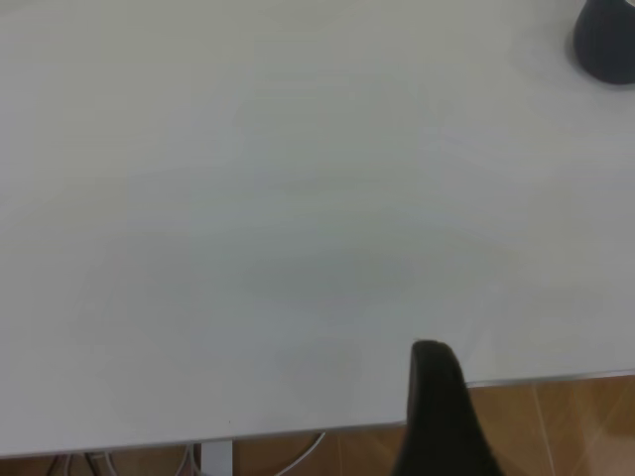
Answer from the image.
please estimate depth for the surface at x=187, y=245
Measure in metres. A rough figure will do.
0.51 m
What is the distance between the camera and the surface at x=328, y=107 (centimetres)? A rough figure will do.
57 cm
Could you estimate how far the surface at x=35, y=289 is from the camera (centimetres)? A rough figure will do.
49 cm
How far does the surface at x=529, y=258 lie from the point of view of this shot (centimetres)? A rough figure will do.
49 cm
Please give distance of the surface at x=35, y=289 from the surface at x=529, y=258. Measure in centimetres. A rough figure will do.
40 cm
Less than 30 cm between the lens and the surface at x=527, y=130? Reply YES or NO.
NO
